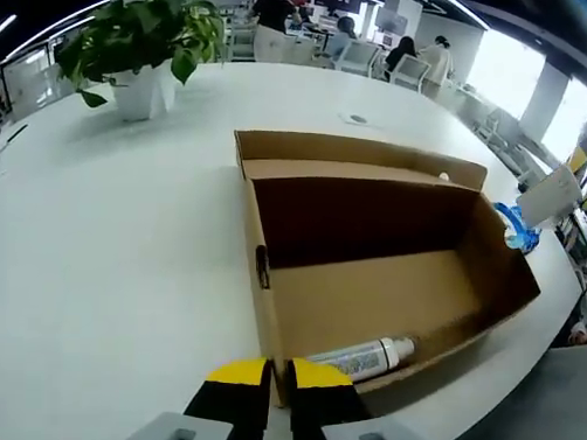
Of the round white table at column 70, row 269 and the white printed tube at column 368, row 356, which sits deeper in the scene?
[a] the round white table [b] the white printed tube
[a] the round white table
The brown cardboard shoe box at column 363, row 304 is how far from the camera?
[a] 22.1 centimetres [b] 31.2 centimetres [c] 44.1 centimetres
[a] 22.1 centimetres
is point column 420, row 126 nearer to camera compared to point column 234, row 61
[a] No [b] Yes
[b] Yes
How far does the round white table at column 70, row 269 sit from the brown cardboard shoe box at column 363, row 304?
[a] 61.2 centimetres [b] 32.3 centimetres [c] 116.2 centimetres [d] 220.6 centimetres
[b] 32.3 centimetres
Figure out whether point column 229, row 256 or point column 104, row 372 is nearer the camera.
[a] point column 229, row 256 [b] point column 104, row 372
[b] point column 104, row 372
Out of point column 206, row 307 and point column 347, row 131, which is closer in?
[a] point column 347, row 131 [b] point column 206, row 307
[b] point column 206, row 307
